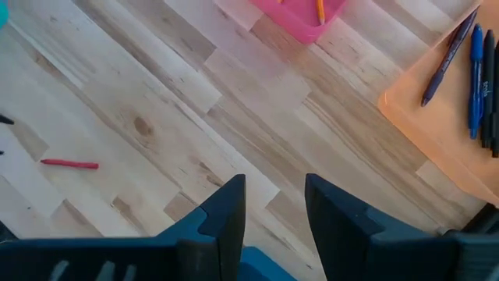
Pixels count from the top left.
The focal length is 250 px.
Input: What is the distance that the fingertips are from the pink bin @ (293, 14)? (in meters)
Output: The pink bin @ (293, 14) is 0.303 m away.
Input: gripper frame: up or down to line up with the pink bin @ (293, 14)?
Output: Move the gripper up.
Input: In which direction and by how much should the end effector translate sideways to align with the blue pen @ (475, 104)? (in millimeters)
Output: It comes to 263 mm to the right.
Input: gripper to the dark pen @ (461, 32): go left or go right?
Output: Right.
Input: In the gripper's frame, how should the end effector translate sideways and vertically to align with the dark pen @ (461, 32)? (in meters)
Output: Move 0.247 m to the right and 0.074 m up.
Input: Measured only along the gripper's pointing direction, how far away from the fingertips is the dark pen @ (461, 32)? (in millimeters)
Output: I'd say 245 mm.
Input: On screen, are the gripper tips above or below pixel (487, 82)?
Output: The gripper tips appear below pixel (487, 82) in the picture.
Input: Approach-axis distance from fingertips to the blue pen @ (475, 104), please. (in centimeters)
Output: It's 21.1 cm.
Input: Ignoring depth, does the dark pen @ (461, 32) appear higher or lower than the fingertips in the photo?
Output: The dark pen @ (461, 32) is higher in the photo.
